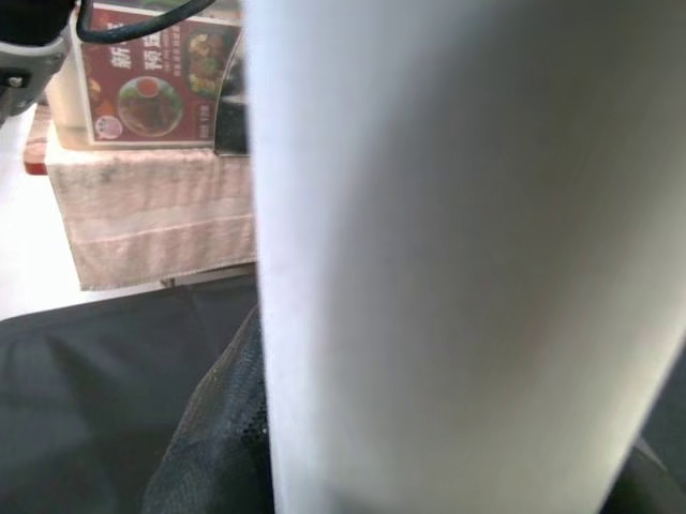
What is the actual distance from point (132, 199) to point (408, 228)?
0.659 meters

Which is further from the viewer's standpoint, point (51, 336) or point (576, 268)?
point (51, 336)

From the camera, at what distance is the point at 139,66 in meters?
0.550

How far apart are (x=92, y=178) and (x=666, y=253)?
0.655 m

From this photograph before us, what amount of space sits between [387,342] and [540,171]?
25 mm

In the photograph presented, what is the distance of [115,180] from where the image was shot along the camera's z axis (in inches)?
23.40

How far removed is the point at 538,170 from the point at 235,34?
2.164ft

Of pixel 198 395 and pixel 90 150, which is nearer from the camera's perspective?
pixel 198 395

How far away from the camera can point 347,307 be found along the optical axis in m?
0.051

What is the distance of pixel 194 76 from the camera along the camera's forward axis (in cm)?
59.6

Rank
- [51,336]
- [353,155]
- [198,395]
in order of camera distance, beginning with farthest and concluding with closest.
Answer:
1. [51,336]
2. [198,395]
3. [353,155]

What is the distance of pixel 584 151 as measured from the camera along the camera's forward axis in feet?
0.134

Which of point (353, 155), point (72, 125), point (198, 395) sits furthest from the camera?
point (72, 125)

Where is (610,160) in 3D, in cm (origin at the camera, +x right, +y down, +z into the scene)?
(2.6, -0.9, 4.1)

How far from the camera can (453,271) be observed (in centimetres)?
4.7

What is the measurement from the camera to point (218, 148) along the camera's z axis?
2.178 feet

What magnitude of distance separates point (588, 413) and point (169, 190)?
26.52 inches

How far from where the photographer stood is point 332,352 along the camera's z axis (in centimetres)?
5.4

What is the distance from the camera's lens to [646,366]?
0.055 metres

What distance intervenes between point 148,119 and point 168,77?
0.206 feet

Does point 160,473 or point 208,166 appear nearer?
point 160,473

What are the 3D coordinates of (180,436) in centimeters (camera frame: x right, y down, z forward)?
(-2.4, 2.8, 6.4)

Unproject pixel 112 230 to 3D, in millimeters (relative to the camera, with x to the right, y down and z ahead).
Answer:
(-336, -31, 625)
